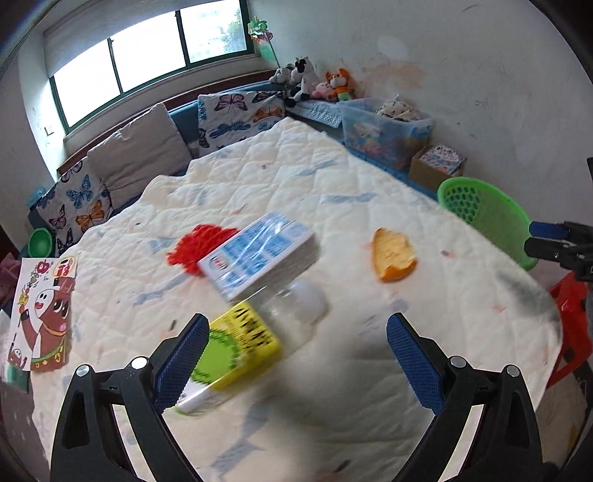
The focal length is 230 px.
In this image, the depth of the point at (438, 230) is roughly 26.3 centimetres.
In this image, the depth of the point at (399, 347) is roughly 9.3 centimetres.
In this image, the depth of the point at (222, 436) is roughly 13.9 centimetres.
